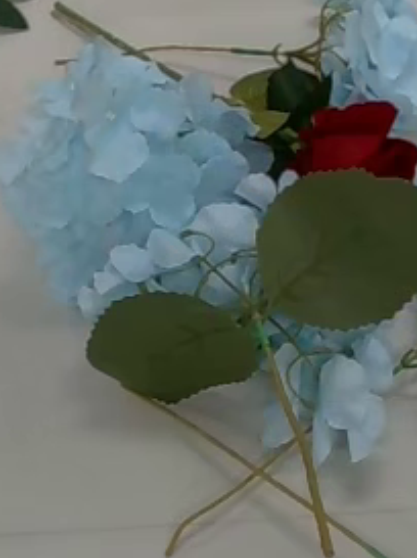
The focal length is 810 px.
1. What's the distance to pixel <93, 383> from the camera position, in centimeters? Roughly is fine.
Looks like 49 cm.
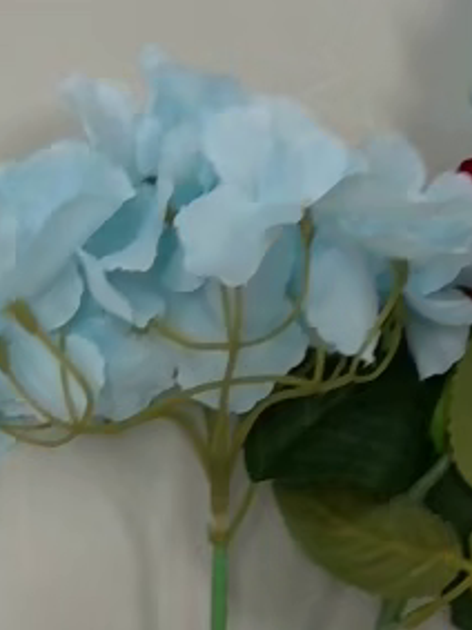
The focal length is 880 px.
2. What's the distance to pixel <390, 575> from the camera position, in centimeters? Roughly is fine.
Looks like 21 cm.
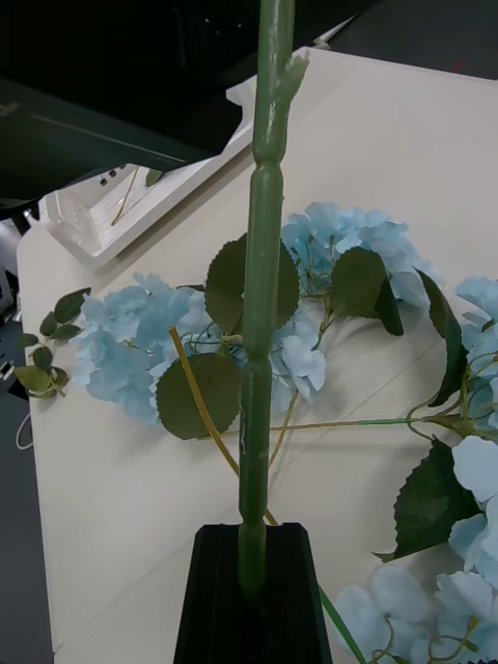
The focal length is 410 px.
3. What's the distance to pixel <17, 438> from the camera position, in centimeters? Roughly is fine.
Looks like 184 cm.
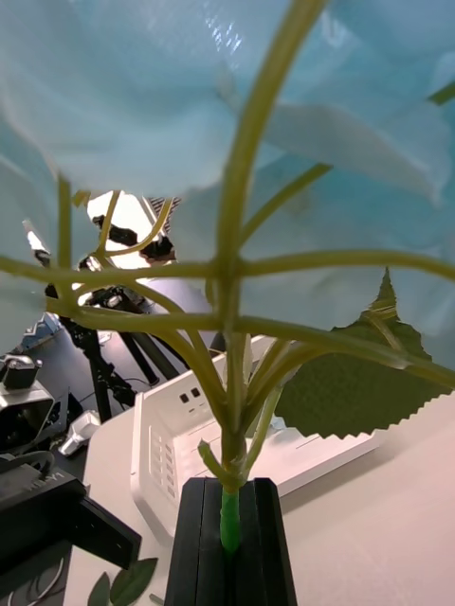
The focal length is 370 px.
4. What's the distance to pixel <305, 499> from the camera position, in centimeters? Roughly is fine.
Looks like 53 cm.
